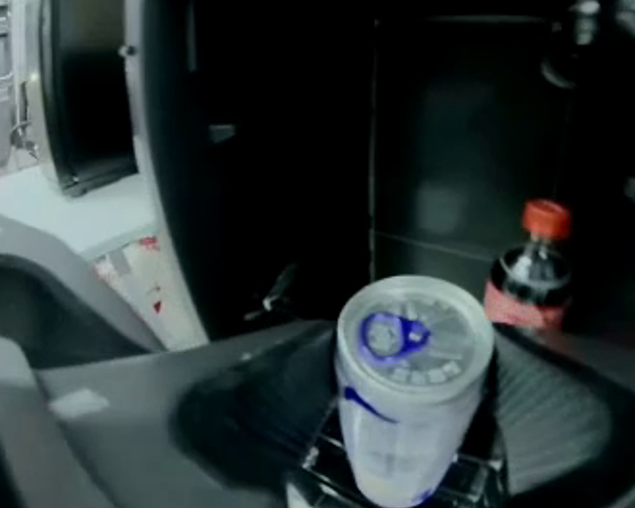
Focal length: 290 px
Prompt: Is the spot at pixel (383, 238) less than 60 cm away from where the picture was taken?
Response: yes

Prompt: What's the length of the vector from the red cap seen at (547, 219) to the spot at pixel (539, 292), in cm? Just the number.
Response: 5.0

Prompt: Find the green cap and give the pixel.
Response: no green cap visible

